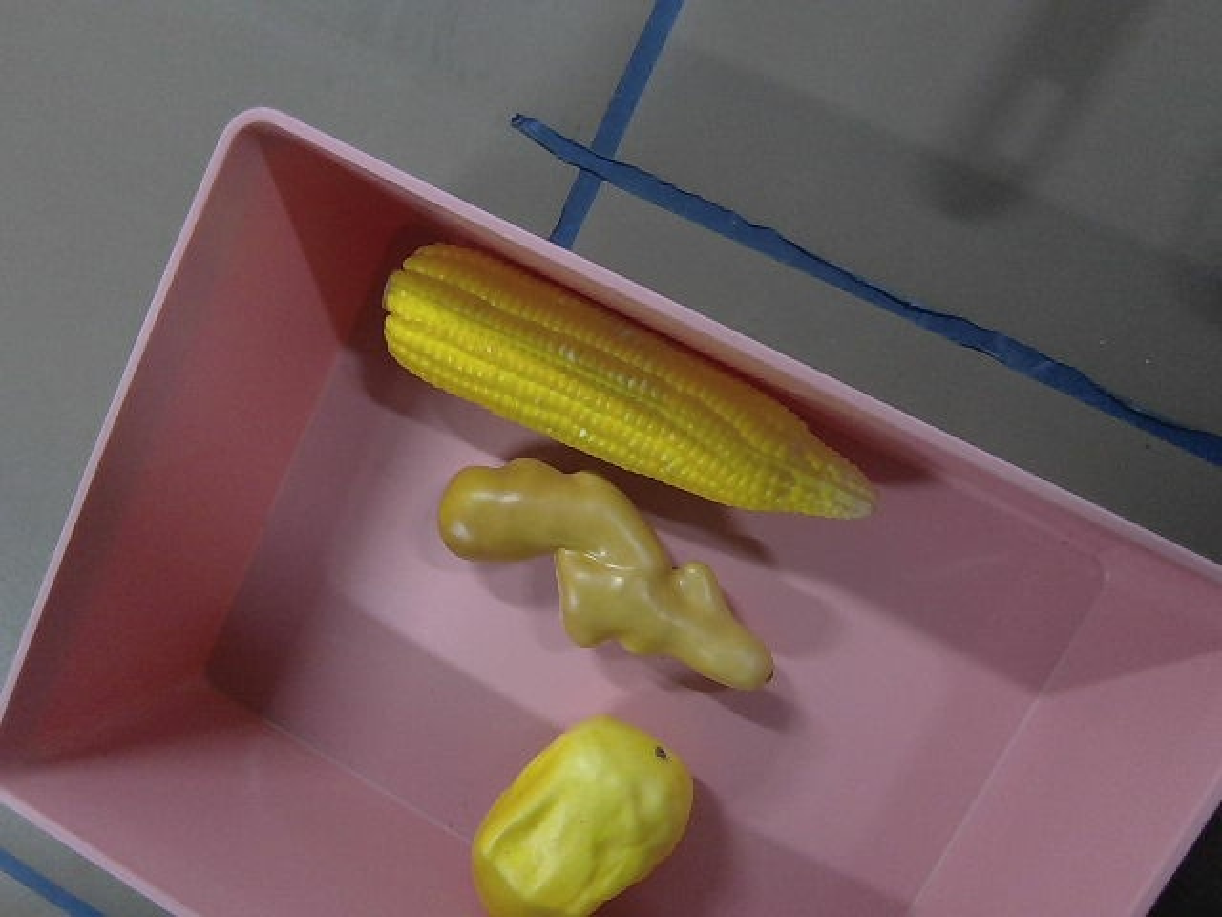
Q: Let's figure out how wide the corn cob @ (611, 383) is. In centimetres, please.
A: 4.5
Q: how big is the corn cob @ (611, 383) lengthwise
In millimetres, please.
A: 185
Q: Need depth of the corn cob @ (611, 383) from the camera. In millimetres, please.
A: 300
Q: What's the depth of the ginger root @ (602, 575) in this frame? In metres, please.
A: 0.323
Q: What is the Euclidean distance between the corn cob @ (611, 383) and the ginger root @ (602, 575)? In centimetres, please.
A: 7.2
